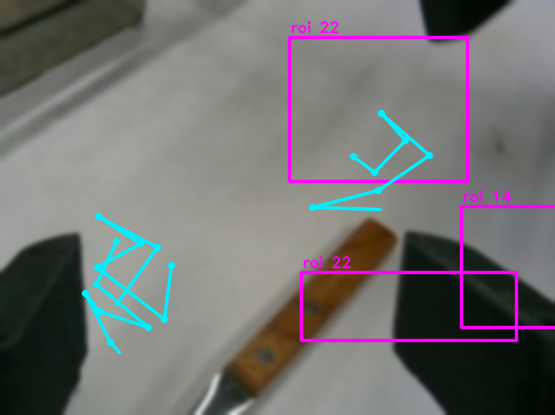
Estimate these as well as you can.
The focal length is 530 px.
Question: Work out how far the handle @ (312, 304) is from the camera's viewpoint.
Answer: roughly 182 millimetres

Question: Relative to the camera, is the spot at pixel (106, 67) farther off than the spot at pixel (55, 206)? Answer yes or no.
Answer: yes

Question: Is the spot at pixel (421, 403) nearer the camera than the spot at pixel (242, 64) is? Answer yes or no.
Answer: yes

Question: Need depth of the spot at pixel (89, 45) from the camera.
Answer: roughly 243 millimetres

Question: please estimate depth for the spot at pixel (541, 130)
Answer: roughly 348 millimetres

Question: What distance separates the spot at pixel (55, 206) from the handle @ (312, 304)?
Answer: roughly 98 millimetres

